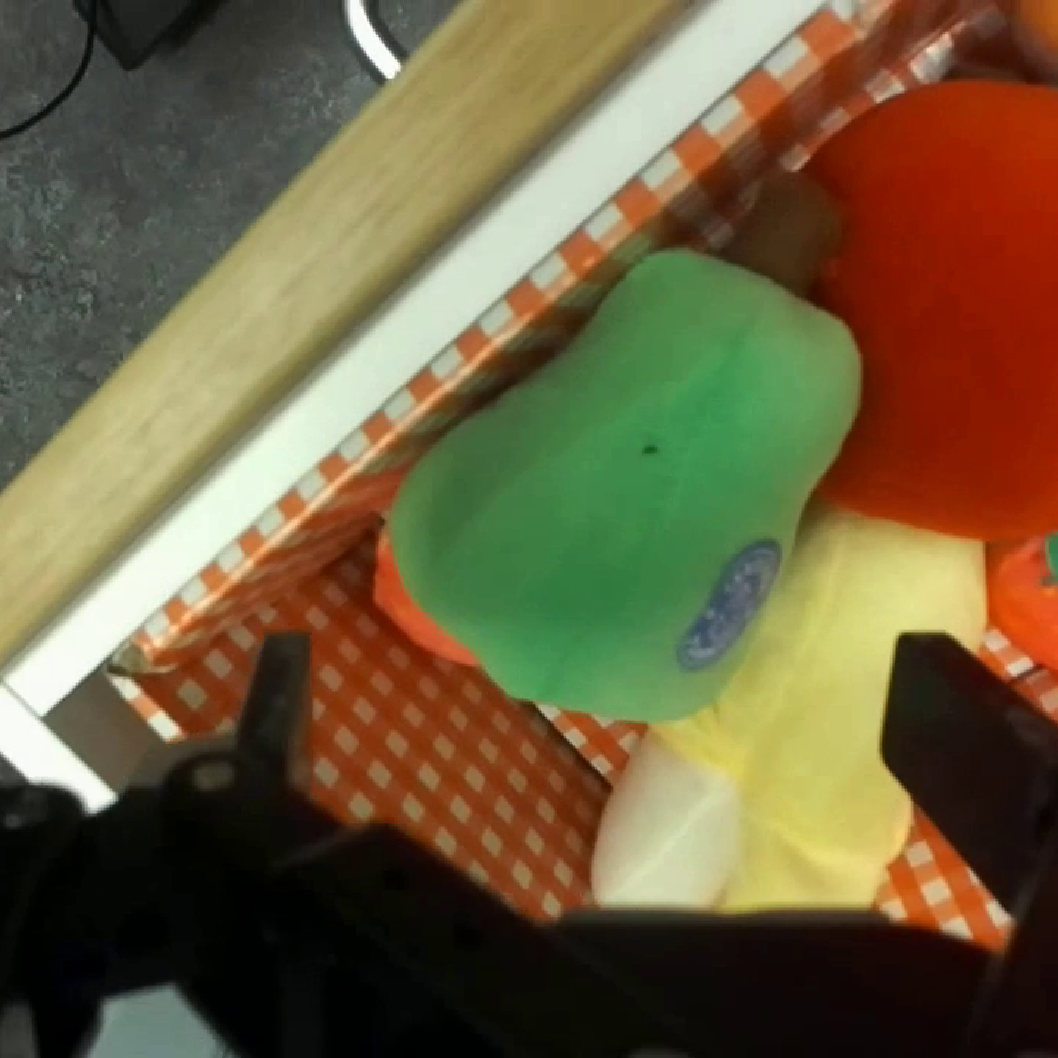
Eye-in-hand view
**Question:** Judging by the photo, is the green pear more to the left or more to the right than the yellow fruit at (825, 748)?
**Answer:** left

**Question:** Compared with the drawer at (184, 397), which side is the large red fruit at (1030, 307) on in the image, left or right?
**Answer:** right

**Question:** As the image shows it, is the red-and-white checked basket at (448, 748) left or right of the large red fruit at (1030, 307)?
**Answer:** left

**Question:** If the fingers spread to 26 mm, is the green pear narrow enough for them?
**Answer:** no

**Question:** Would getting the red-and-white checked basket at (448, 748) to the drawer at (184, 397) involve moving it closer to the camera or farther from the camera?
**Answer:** closer

